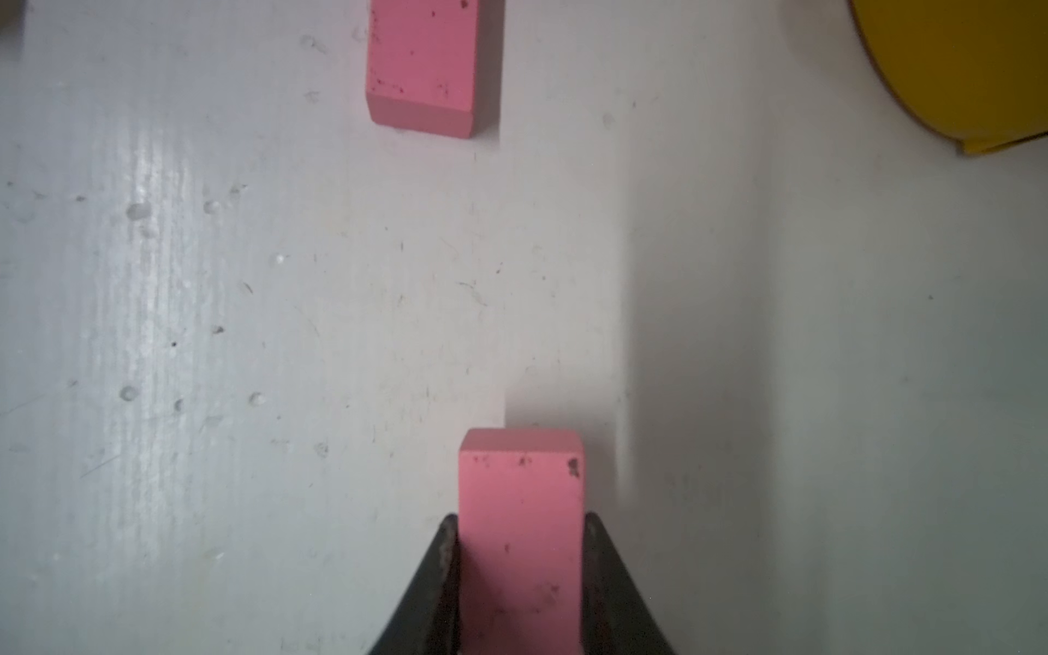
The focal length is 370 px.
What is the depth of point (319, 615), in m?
0.105
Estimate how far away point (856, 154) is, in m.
0.161
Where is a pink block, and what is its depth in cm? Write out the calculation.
Position in the image: (522, 469)
Opposite edges: (460, 542), (581, 542)
Apparent size = 581 - 460 = 121 px
Real size ≈ 2.8 cm
Distance = focal length × real size / apparent size = 370 × 2.8 / 121 = 8.6 cm
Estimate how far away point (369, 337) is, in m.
0.110
